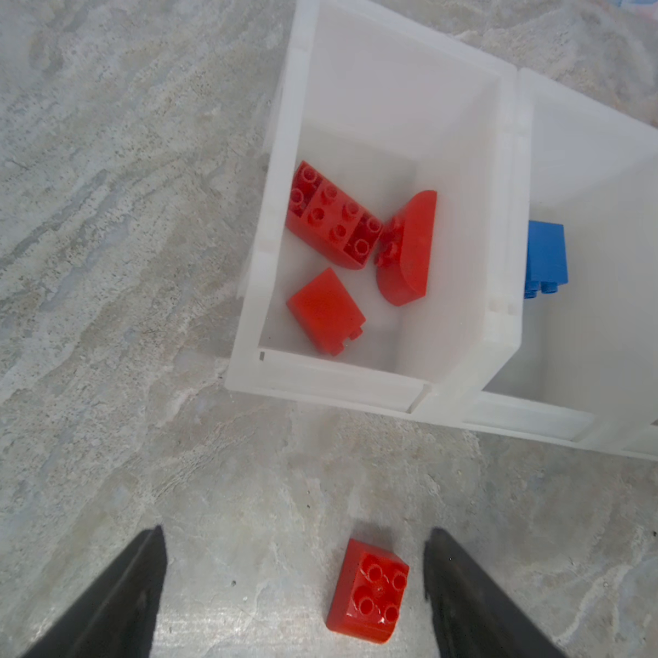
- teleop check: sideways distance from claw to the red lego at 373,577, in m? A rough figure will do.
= right 0.05
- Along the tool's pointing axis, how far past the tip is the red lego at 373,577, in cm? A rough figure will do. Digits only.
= 7
